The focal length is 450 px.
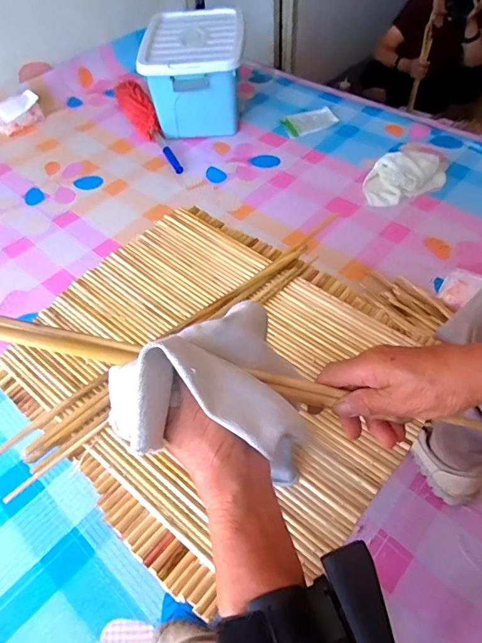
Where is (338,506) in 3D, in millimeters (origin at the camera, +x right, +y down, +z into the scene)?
(102, 194, 470)

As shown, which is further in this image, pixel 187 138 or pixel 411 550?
pixel 187 138

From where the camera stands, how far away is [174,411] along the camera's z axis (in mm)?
326

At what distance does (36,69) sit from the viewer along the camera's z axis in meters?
1.440

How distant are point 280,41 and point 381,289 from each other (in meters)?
1.769

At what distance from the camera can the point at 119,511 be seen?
480mm

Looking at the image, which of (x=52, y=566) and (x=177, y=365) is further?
(x=52, y=566)

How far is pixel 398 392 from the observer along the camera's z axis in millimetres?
316

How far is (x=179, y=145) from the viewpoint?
1.339 meters

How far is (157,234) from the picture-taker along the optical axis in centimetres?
72.6

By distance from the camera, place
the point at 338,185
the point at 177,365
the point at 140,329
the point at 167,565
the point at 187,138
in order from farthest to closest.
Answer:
the point at 187,138, the point at 338,185, the point at 140,329, the point at 167,565, the point at 177,365

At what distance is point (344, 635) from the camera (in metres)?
0.253

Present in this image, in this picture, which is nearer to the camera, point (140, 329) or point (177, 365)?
point (177, 365)

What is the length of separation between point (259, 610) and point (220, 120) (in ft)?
4.332

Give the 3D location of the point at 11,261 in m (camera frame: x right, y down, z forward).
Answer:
(-0.554, -0.145, 1.083)

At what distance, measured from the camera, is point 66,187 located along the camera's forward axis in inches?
49.49

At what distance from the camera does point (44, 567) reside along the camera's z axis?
0.682m

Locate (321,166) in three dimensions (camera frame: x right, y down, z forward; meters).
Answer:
(0.222, -0.430, 1.242)

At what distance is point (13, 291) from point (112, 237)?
0.862 ft

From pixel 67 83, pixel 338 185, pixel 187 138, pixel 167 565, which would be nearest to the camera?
pixel 167 565

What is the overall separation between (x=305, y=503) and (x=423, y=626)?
1.055 ft

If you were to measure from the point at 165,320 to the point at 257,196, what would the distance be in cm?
69.6

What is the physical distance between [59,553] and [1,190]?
1006mm
